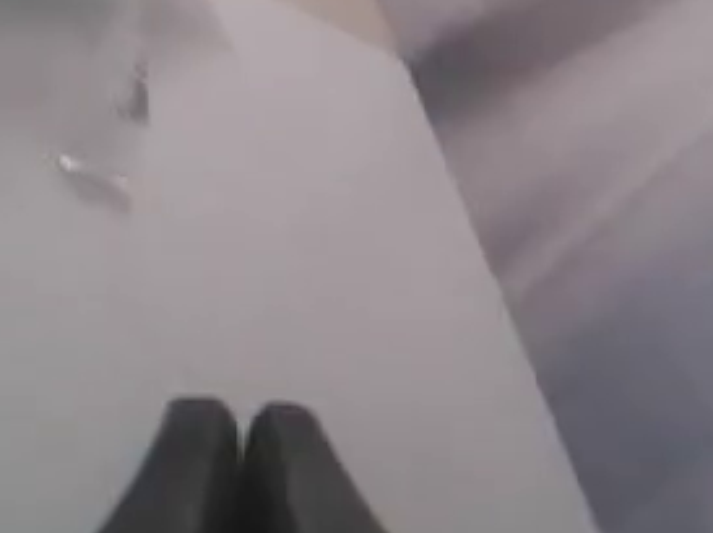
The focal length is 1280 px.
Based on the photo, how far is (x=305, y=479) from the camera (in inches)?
4.01

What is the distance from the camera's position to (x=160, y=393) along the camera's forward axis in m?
0.553

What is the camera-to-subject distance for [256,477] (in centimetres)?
10.2

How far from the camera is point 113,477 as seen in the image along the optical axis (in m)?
0.502
